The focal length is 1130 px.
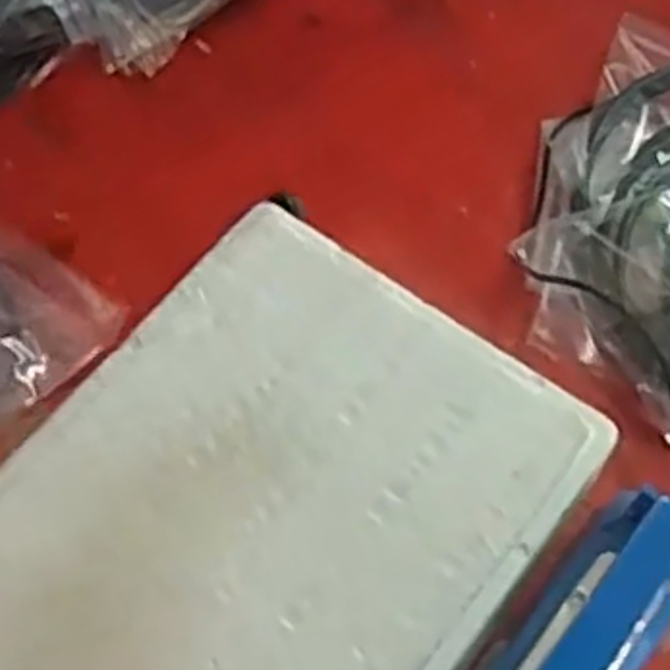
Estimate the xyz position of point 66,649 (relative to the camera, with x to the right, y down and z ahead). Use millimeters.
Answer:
(-147, 173, 611)

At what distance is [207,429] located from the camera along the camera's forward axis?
0.676 metres

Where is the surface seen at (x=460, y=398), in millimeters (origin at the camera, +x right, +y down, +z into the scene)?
(77, 40, 698)

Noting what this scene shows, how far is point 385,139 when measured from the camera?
0.856 meters

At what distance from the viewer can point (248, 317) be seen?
0.716 m

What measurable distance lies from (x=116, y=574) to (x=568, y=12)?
1.882 feet

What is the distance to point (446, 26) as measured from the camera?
89.8 centimetres

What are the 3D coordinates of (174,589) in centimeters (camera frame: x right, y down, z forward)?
(-9.0, 14.3, 62.5)

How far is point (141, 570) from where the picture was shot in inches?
24.82

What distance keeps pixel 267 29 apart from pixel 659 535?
1.670ft

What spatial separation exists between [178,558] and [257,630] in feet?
0.203

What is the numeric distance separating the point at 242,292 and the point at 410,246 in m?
0.148

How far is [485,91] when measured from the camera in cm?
87.8

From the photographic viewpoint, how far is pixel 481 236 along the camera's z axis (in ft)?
2.682

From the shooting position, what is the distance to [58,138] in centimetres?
84.4

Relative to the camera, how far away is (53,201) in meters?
0.813

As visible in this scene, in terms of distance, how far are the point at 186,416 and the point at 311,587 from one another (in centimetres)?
13.0

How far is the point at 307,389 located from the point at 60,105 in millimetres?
325
